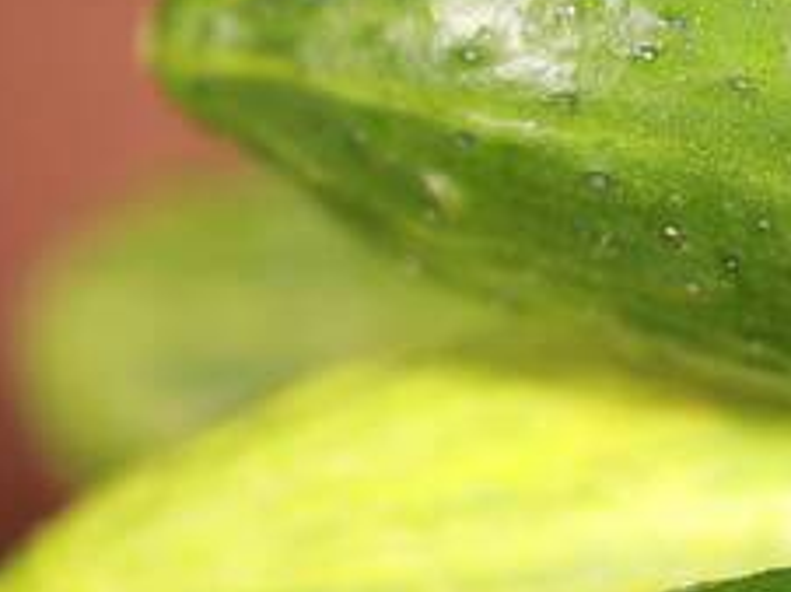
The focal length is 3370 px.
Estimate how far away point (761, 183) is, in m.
0.176
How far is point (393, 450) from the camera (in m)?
0.196
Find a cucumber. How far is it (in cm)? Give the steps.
Position in the image: (204, 317)
Edge pixels: (22, 366), (484, 306)
Size in the image = √((484 − 22)² + (366 − 306)²) = 466 px
True size ≈ 3.4 cm
Distance from the camera = focal length × true size ÷ size in the image = 3370 × 3.4 ÷ 466 = 24.6 cm
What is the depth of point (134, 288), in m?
0.254
